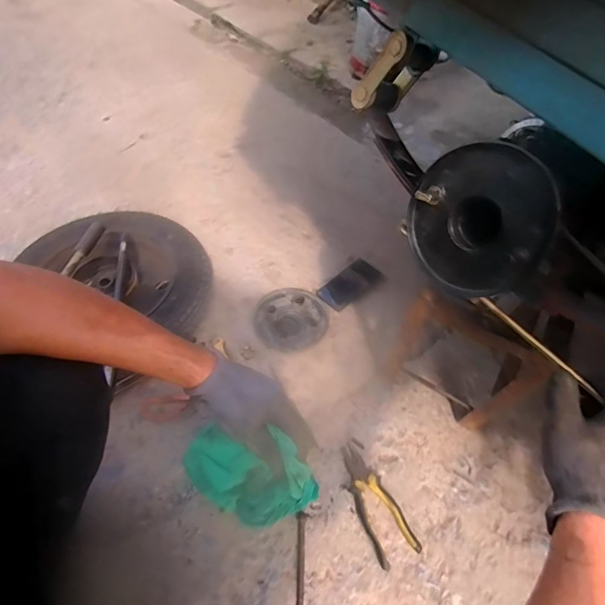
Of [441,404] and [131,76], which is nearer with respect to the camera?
[441,404]

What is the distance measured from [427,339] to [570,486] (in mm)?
571

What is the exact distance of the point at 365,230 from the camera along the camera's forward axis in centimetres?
105.6

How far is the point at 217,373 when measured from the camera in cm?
38.7

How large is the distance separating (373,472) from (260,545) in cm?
22.4

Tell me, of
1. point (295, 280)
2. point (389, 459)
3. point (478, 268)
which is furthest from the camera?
point (295, 280)

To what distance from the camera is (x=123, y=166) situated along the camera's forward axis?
117.4 cm

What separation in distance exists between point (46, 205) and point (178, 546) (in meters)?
0.995

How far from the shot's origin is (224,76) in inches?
62.84

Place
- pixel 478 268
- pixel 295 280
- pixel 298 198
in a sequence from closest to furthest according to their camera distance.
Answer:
pixel 478 268 < pixel 295 280 < pixel 298 198

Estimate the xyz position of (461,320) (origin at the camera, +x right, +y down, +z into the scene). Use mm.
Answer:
(233, 28, 570)

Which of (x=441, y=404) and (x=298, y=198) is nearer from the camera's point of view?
(x=441, y=404)

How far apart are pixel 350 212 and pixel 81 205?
774 millimetres

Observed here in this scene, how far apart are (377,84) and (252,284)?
54.0 centimetres

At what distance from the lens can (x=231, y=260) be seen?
3.188 ft

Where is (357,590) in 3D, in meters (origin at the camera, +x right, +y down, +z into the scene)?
(0.084, 0.449, 0.575)

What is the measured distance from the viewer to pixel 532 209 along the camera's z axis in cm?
34.2

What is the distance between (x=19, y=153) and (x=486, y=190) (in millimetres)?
1409

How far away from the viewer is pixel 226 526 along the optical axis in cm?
61.3

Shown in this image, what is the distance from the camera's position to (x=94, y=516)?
62.4 centimetres

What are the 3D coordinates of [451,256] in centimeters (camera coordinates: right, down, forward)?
(15.7, -4.8, 41.1)

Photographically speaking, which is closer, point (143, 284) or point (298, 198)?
point (143, 284)

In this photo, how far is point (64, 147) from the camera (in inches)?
48.60
